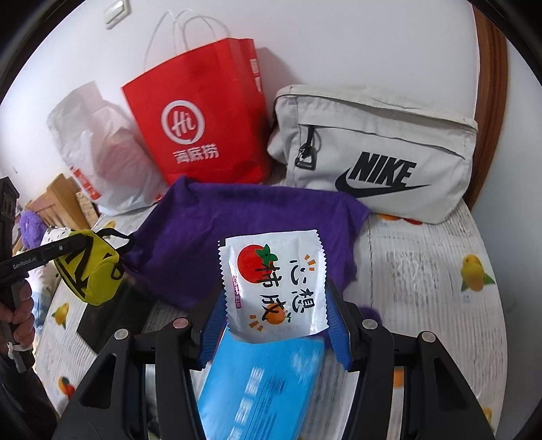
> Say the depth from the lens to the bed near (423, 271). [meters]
0.224
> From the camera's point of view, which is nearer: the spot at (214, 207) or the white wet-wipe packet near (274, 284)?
white wet-wipe packet near (274, 284)
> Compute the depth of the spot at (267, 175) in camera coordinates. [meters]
0.383
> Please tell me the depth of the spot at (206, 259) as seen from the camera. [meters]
0.288
